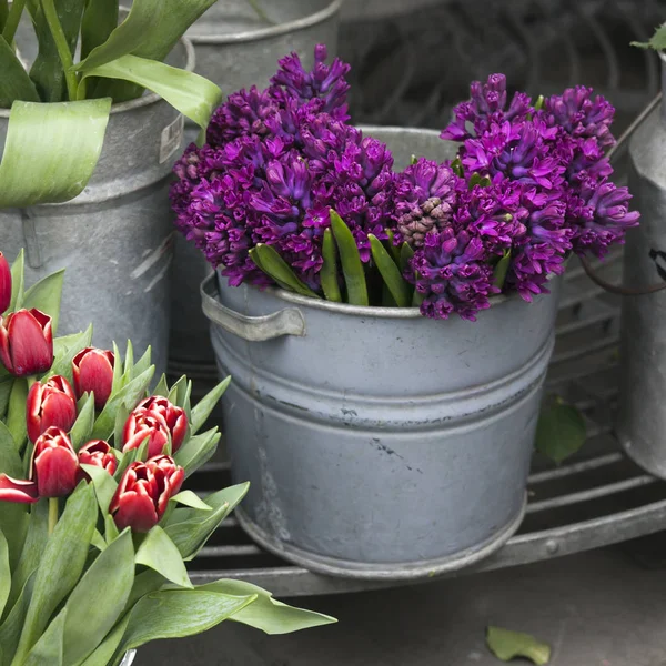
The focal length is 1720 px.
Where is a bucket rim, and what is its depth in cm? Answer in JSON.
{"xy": [354, 310], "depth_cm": 137.4}
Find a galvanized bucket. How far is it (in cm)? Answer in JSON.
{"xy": [379, 421], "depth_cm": 142.6}
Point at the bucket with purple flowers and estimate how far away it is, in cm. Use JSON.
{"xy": [390, 310], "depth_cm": 137.2}
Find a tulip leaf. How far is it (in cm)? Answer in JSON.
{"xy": [59, 564], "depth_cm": 113.9}
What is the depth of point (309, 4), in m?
1.944
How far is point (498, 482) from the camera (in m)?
1.519
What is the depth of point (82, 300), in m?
1.513
